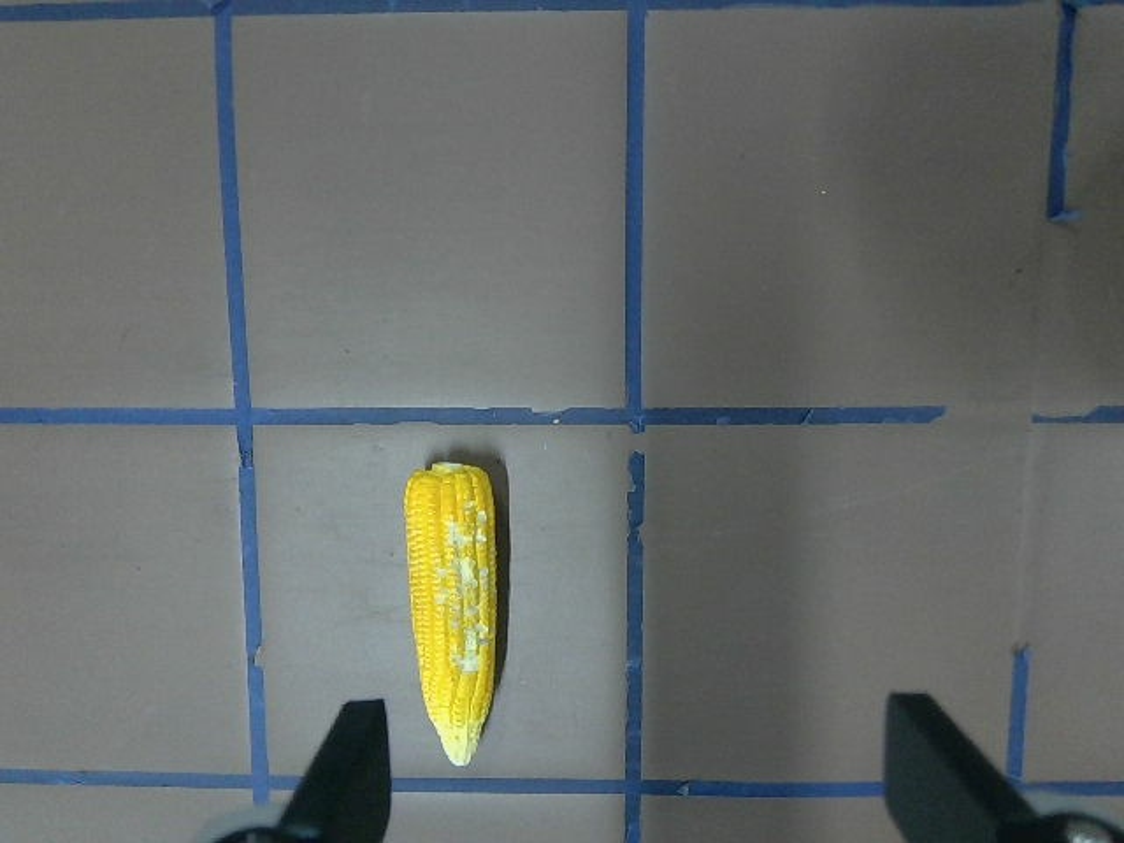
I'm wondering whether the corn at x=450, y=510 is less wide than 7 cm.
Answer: Yes.
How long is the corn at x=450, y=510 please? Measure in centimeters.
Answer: 18.2
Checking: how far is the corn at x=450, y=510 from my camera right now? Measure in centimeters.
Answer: 45.4
